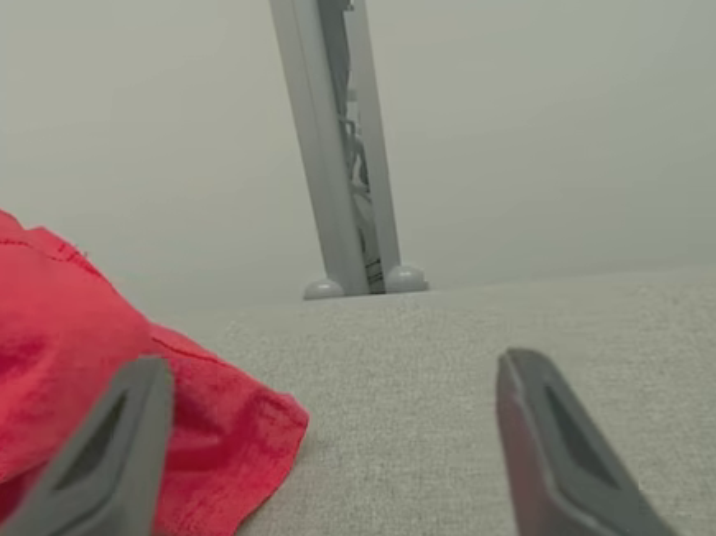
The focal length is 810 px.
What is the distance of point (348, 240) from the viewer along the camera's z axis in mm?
715

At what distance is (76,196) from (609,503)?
0.69 m

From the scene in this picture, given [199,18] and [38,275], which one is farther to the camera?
[199,18]

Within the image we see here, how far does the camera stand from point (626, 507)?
0.266 ft

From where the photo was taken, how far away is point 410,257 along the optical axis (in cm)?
72.0

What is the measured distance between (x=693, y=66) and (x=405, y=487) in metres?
0.47

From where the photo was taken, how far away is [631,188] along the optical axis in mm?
666

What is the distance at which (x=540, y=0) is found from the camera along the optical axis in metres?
0.61

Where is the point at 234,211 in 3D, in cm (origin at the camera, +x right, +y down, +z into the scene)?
(-10.8, -5.0, 70.4)

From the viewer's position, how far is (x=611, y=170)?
66.1 centimetres

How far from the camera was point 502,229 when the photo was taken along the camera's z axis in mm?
697

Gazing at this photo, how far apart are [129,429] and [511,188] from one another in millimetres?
610

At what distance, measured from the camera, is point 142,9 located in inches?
24.76

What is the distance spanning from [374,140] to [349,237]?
0.09 meters

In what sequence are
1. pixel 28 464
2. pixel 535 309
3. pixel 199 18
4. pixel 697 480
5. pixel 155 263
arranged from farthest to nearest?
pixel 155 263, pixel 199 18, pixel 535 309, pixel 697 480, pixel 28 464

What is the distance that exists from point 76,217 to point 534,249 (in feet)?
1.32

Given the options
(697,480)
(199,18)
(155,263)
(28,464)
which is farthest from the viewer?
(155,263)

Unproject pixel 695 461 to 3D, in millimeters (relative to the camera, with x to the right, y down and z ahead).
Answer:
(109, 62, 270)

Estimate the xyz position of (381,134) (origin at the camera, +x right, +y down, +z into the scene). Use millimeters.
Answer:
(19, -111, 670)

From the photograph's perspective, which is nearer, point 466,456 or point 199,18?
point 466,456

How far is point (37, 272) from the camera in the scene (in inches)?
8.64

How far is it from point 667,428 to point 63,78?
0.55 metres
